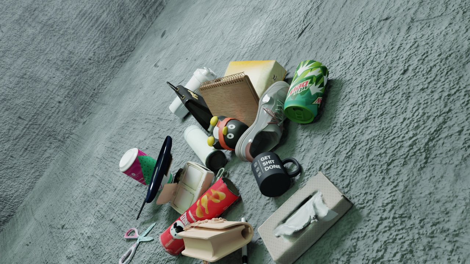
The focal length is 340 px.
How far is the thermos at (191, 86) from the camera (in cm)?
131.9
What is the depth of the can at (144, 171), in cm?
111.2
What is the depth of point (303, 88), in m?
0.795
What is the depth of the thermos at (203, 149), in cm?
105.1
